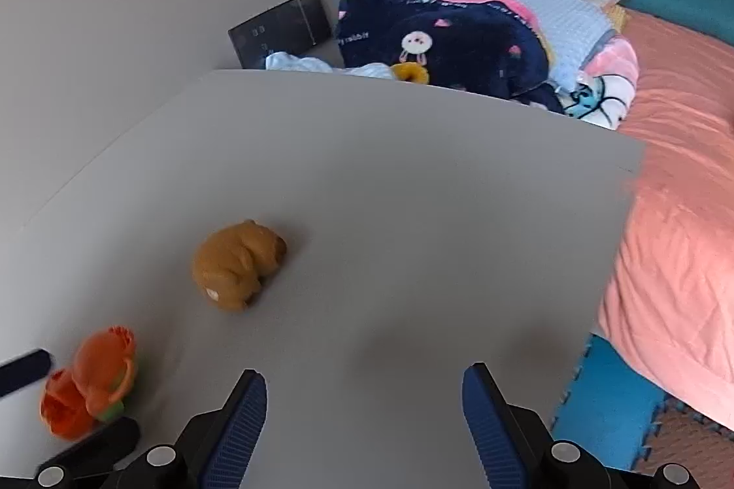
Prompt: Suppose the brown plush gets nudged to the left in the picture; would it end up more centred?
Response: no

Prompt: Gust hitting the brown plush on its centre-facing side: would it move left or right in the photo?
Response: left

